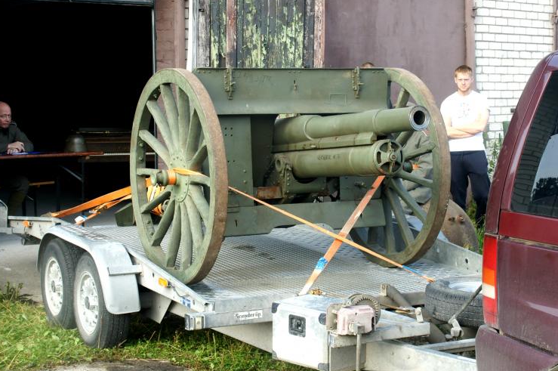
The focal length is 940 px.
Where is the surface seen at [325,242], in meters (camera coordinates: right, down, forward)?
(0.34, 0.41, 6.89)

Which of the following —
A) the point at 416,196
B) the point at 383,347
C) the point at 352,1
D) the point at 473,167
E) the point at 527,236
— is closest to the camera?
the point at 527,236

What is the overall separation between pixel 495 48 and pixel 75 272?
7.38 metres

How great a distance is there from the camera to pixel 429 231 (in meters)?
5.84

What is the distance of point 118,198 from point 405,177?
2453 millimetres

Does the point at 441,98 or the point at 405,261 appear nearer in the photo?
the point at 405,261

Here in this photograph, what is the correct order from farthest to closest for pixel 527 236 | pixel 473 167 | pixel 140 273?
pixel 473 167 → pixel 140 273 → pixel 527 236

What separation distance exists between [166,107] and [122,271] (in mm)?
1070

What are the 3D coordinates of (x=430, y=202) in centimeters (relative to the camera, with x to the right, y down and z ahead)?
(94, 11, 579)

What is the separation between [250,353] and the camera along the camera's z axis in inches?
228

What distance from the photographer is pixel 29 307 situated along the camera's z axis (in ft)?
23.0

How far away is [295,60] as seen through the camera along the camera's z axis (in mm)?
9858

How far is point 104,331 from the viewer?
5.86m

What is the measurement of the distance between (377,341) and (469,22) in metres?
7.88

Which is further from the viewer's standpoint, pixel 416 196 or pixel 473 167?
pixel 473 167

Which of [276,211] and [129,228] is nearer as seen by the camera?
[276,211]

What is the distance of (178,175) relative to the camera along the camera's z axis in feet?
18.8

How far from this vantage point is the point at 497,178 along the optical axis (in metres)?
3.54

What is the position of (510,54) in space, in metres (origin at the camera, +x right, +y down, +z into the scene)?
(3.02, -1.70, 12.11)

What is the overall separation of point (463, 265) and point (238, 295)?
1.68 metres

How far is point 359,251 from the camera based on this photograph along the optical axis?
6614mm

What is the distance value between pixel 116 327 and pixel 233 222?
981 mm

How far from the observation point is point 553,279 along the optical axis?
3237 mm
